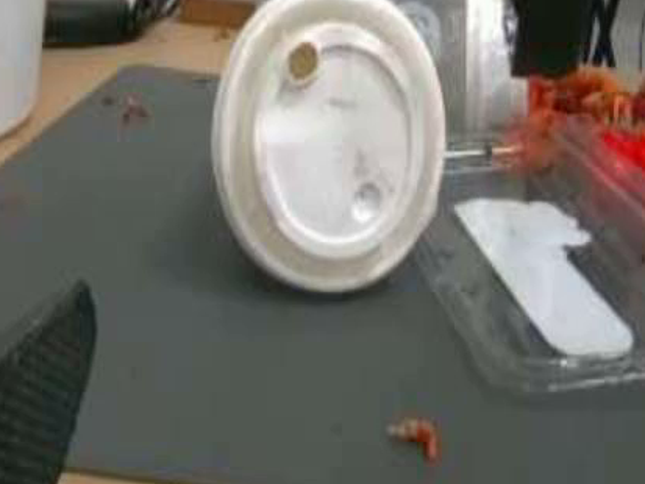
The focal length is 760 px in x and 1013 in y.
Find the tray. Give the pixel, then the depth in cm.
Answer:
[563,300], 30.6 cm

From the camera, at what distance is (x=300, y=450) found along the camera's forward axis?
0.22 meters

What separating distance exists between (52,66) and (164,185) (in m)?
0.22

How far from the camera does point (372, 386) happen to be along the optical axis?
0.825 ft

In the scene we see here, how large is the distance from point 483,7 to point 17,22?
0.25 metres

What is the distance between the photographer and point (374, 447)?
225 mm

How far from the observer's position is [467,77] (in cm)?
42.2

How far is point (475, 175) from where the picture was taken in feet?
1.35

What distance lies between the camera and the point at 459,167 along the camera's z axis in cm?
41.4

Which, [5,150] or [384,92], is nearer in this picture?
[384,92]

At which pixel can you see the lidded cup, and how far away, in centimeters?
[328, 136], 27.9 centimeters

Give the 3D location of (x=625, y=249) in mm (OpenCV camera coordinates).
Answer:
(139, 2, 346)

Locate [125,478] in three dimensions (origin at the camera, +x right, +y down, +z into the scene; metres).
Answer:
(-0.053, 0.047, 0.206)

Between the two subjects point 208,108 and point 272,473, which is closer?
point 272,473

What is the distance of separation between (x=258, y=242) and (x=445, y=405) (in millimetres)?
85

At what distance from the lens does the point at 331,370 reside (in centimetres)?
25.6

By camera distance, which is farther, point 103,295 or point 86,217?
point 86,217

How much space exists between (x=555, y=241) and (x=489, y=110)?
0.10m

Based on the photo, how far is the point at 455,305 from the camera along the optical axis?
29.6 centimetres
